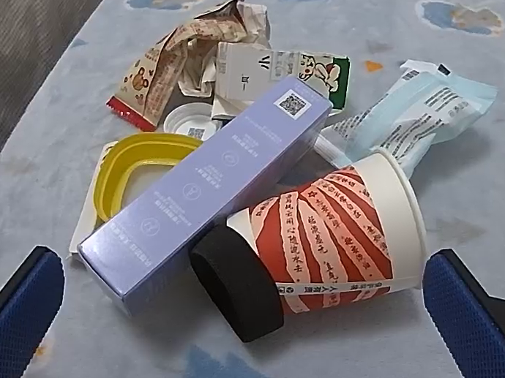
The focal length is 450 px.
The red-and-white paper cup stays put; if you carried the lilac carton @ (135, 251) there, would you move it right or left across the image? Right.
Getting the red-and-white paper cup to the yellow lid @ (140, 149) means moving it which way on screen, right or left? Left.
Does the width of the lilac carton @ (135, 251) fall short of 0.84 inches? No.
The pale blue packet is the destination. Which way should the red-and-white paper cup be pushed: left or right? Right.
The lilac carton @ (135, 251) is the goal; which way does the yellow lid move relative to the camera: farther or closer? Closer.
Okay, so there's the yellow lid. Is the red-and-white paper cup farther from the camera than that, or closer? Closer.
Tell me whether the yellow lid needs to go down or up in the image to reach the red-and-white paper cup. Down.
For reaching the lilac carton @ (135, 251), does the yellow lid go up or down in the picture? Down.
